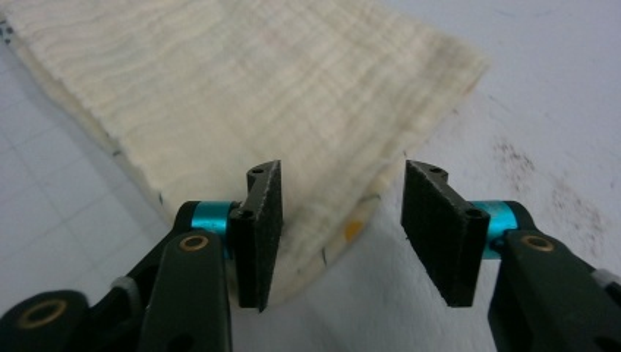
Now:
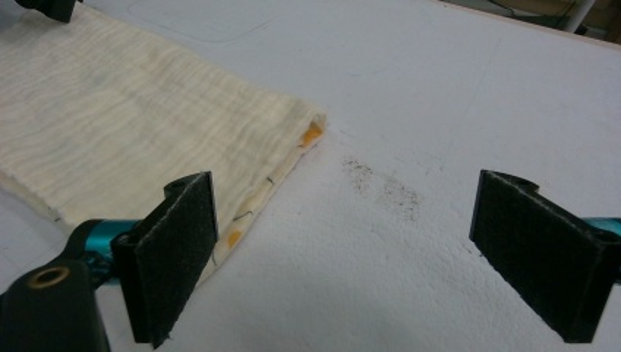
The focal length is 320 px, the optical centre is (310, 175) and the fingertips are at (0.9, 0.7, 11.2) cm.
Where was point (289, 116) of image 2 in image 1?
[438, 63]
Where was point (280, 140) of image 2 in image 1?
[430, 97]
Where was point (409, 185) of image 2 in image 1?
[587, 199]
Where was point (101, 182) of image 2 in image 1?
[175, 111]
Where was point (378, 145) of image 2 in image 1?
[543, 129]
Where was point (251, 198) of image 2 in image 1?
[381, 176]
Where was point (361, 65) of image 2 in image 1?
[519, 1]
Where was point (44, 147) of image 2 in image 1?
[101, 46]
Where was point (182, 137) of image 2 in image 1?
[282, 62]
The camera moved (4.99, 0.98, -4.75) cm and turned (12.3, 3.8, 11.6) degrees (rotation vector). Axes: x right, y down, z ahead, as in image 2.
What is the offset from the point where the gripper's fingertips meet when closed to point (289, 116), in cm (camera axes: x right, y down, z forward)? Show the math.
Same point in image 1: (438, 63)
Lens distortion: small
Without the rotation = (438, 63) rotated by (-12.3, -3.8, -11.6) degrees = (391, 118)
Shift in x = 391 - 289 = 102 px
Pixels from centre = 391 - 310 = 81 px
Depth = (focal length * move right - pixels from centre * move ahead) / shift = (320 * 4.99 - 81 * (-4.75)) / 102 = (1596.8 - (-384.75)) / 102 = 1981.55 / 102 = 19.4 cm
Right of the camera = (x - centre x) * depth / focal length = (289 - 310) * 19.4 / 320 = -1.3 cm
Down from the camera = (y - centre y) * depth / focal length = (116 - 175) * 19.4 / 320 = -3.6 cm
From the fingertips = (right, down, depth) - fingertips = (-1.3, -3.6, 19.4) - (0.9, 0.7, 11.2) = (-2.2, -4.3, 8.2) cm
Would closing now pinch that exact spot? no
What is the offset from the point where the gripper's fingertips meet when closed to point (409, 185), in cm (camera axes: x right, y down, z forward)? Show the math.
Same point in image 1: (587, 199)
Lens distortion: small
Without the rotation = (587, 199) rotated by (-12.3, -3.8, -11.6) degrees = (563, 213)
Shift in x = 563 - 409 = 154 px
Pixels from centre = 563 - 310 = 253 px
Depth = (focal length * move right - pixels from centre * move ahead) / shift = (320 * 4.99 - 253 * (-4.75)) / 154 = (1596.8 - (-1201.75)) / 154 = 2798.55 / 154 = 18.2 cm
Right of the camera = (x - centre x) * depth / focal length = (409 - 310) * 18.2 / 320 = 5.6 cm
Down from the camera = (y - centre y) * depth / focal length = (185 - 175) * 18.2 / 320 = 0.6 cm
From the fingertips = (right, down, depth) - fingertips = (5.6, 0.6, 18.2) - (0.9, 0.7, 11.2) = (4.7, -0.1, 7.0) cm
Would closing now pinch that exact spot? no
